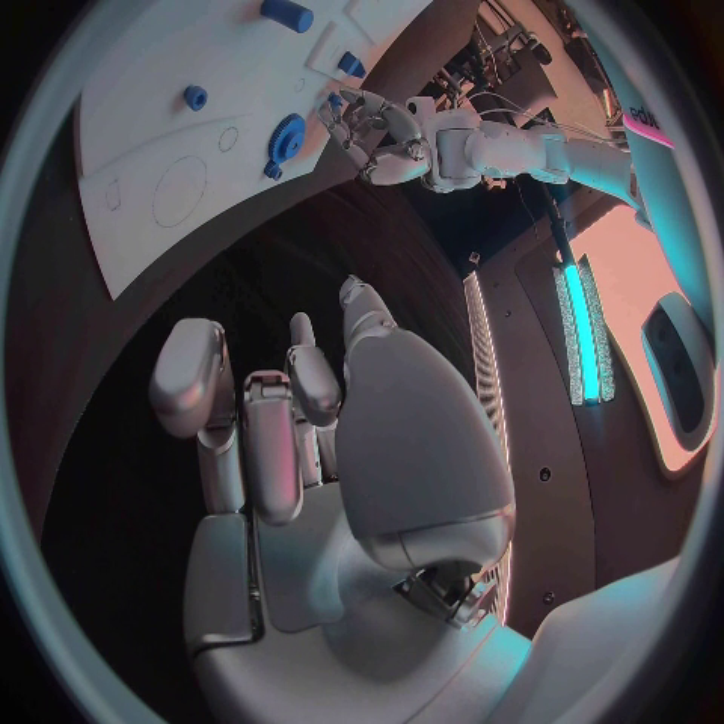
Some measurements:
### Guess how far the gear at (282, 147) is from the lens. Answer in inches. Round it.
8 inches.

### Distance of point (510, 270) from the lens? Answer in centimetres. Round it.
218 centimetres.

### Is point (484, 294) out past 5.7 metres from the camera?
No.

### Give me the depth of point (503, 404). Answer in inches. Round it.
64 inches.

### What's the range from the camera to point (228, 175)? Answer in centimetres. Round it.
17 centimetres.

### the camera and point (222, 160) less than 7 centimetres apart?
No.

